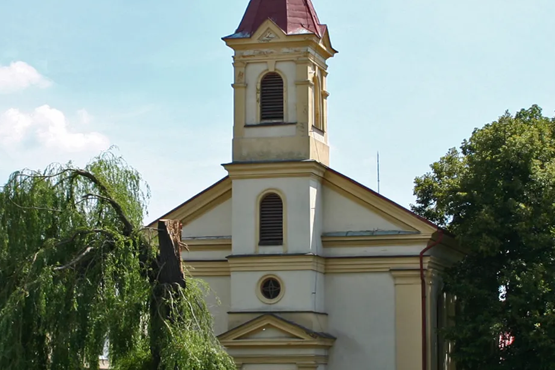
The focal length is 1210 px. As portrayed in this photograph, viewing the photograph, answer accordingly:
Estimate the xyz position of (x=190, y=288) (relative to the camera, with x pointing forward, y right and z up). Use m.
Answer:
(31.67, -2.29, -2.73)

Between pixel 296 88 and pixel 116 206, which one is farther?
pixel 296 88

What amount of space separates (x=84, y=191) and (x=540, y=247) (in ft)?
52.1

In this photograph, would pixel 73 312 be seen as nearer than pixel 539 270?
Yes

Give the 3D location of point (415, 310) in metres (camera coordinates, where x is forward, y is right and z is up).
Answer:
(40.51, 4.55, -4.16)

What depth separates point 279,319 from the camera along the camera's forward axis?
39665 mm

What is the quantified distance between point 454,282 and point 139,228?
44.2 feet

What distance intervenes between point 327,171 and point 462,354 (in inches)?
296

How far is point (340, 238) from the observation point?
135 ft

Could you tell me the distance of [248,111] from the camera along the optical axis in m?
41.3

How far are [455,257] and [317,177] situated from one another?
258 inches

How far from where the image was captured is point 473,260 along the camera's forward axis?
4183cm

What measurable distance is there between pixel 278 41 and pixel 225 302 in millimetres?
9118

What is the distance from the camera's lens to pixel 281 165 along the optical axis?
4041 cm

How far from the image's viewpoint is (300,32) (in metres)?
40.8

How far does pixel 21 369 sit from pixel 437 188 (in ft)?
72.5

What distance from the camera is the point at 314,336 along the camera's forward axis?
130ft

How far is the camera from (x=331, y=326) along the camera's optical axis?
1621 inches

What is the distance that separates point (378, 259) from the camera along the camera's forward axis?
41.0m

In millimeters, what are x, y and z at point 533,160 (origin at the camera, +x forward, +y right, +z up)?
(40529, 8394, 801)

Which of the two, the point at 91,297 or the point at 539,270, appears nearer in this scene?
the point at 91,297
